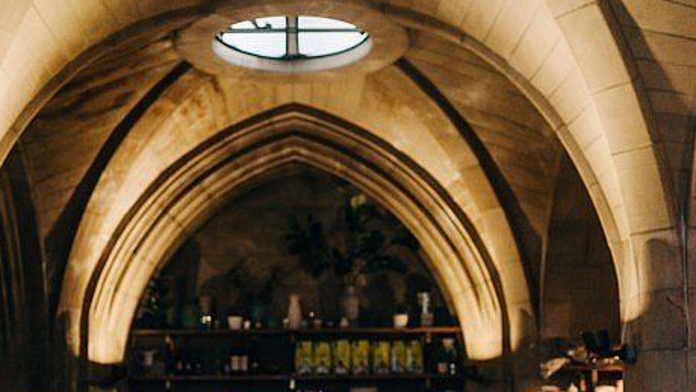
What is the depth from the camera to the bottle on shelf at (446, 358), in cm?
1012.5
